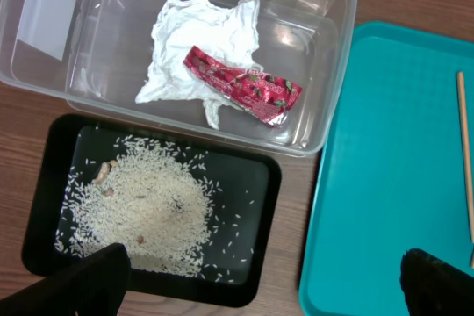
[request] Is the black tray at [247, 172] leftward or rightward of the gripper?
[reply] Left.
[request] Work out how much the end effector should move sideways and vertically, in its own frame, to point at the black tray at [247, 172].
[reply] 0.03 meters to the left, 0.11 meters down.
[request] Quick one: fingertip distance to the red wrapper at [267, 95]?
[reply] 0.27 meters.
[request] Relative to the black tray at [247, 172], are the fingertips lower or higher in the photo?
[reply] Lower.
